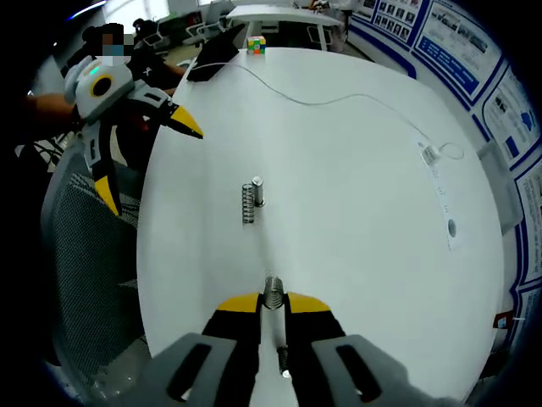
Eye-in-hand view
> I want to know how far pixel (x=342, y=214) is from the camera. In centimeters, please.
24 cm
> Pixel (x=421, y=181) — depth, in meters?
0.27 m
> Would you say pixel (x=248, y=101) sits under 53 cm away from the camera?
yes
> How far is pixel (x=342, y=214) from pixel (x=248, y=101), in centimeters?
28 cm
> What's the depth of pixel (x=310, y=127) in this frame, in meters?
0.29 m
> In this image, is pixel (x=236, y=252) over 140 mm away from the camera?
yes
